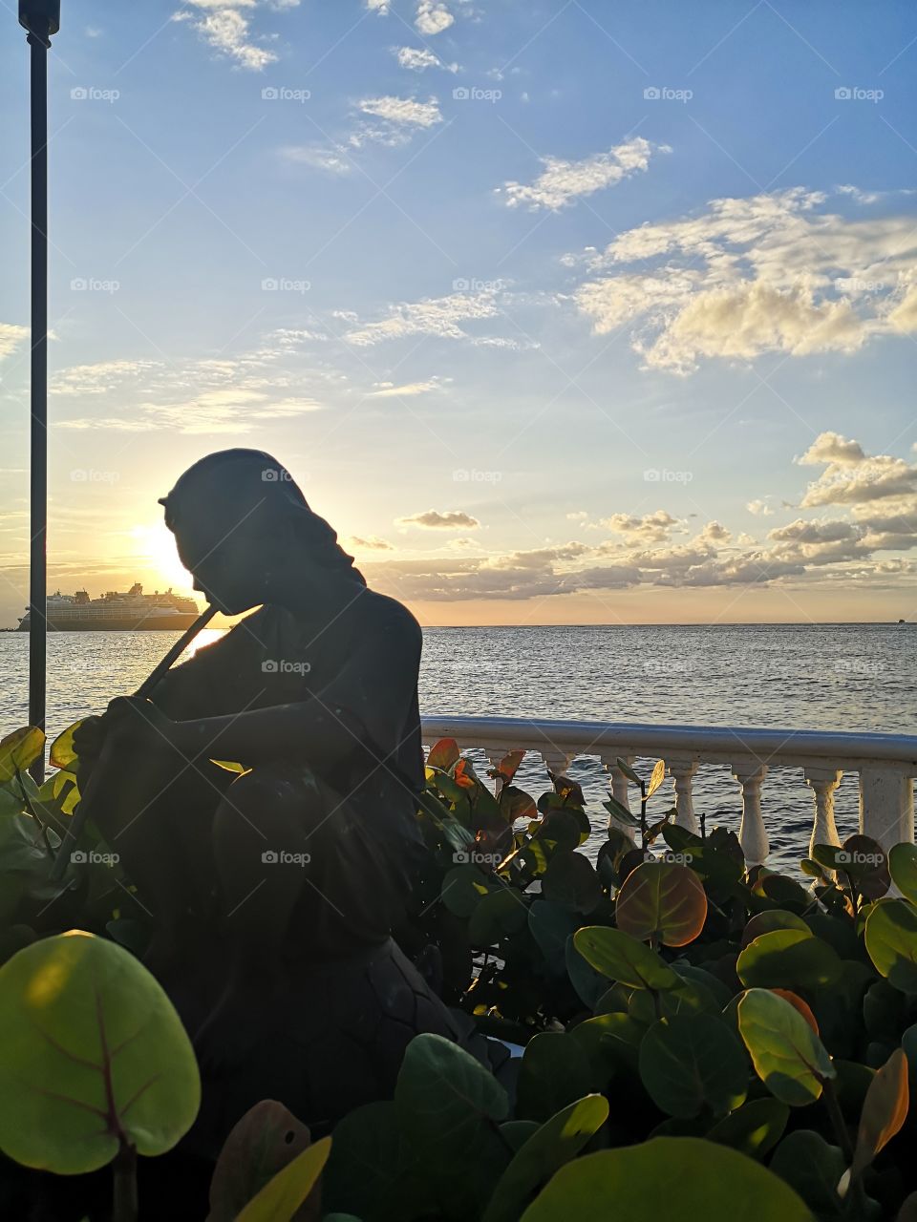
What depth would a depth sensor at the camera report for the flute? In m, please.

2.57 meters

Work out how far the spot at (168,684) is from the camera's viewpoint. In m, please.

2.63 meters

Which one's nearer, the silhouetted statue located at (291,816) or the green leaf located at (882,1111)?

the green leaf

is the camera less than 1.1 meters away from the spot at (371,908)

no

Measure the flute located at (143,694) to the green leaf located at (882,1111), straight line. In m, please.

1.58 meters

Give me the depth of the spot at (362,643). In m, please.

2.56 meters

Find the distance between the spot at (385,621) and the camera. In m, please.

2.59 meters

